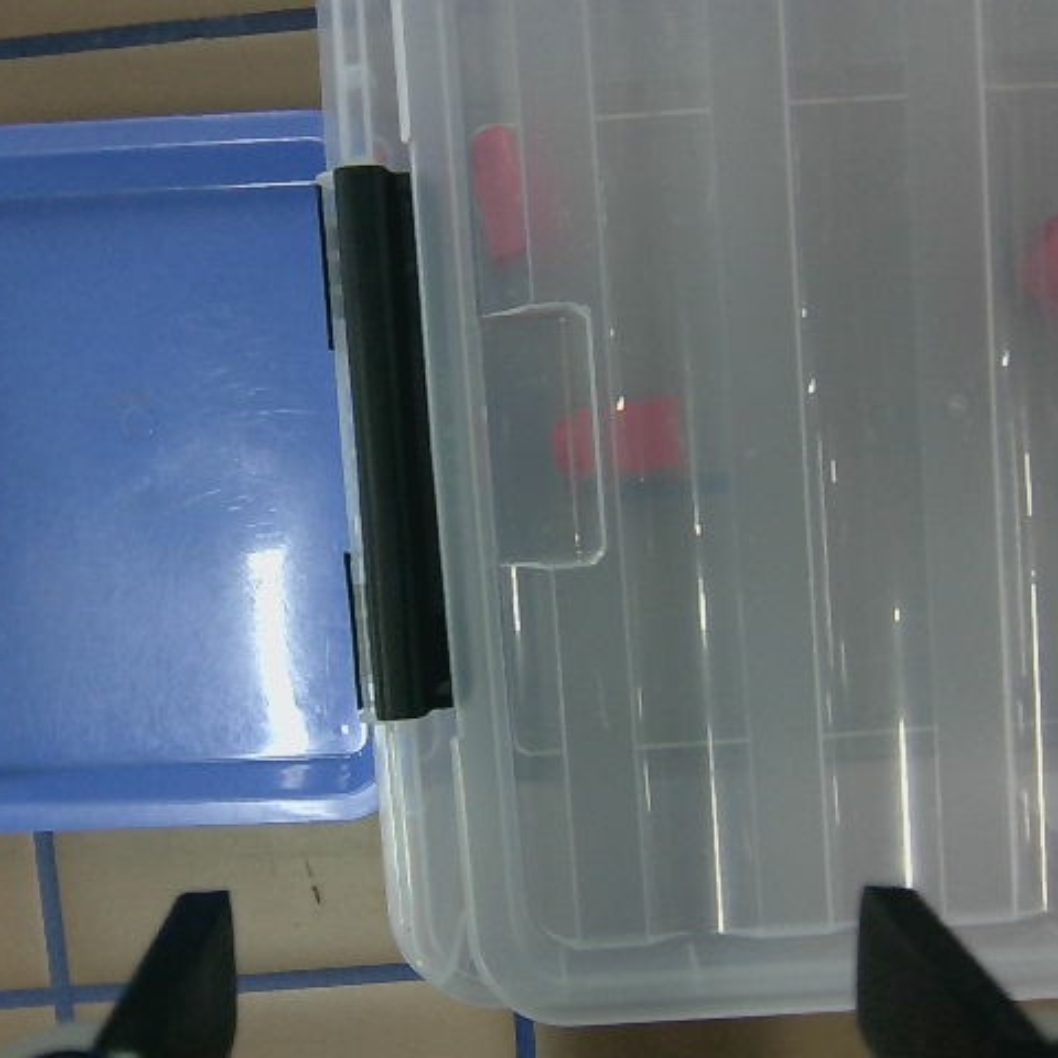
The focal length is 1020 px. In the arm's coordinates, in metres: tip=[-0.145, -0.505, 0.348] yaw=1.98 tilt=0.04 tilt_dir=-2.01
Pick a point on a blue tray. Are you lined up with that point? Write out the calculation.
Blue tray: at (95, 483)
Going straight down, the gripper lands at: (516, 596)
Error right in the picture ≈ -0.209 m
Error up in the picture ≈ 0.058 m
Picture right, in the arm's axes = (cos(yaw), sin(yaw)) = (cos(1.98), sin(1.98)) = (-0.398, 0.917)
Picture up, in the arm's axes = (-sin(yaw), cos(yaw)) = (-0.917, -0.398)
Move = error right × picture right + error up × picture up = -0.209 × (-0.398, 0.917) + 0.058 × (-0.917, -0.398) = (0.030, -0.215) m
New position = tip + move = (-0.145, -0.505) + (0.030, -0.215) = (-0.115, -0.720) m
Distance to move = √(0.030² + (-0.215)²) = 0.217 m
Lined up (within 0.02 m)? 0.217 ≥ 0.02, so no
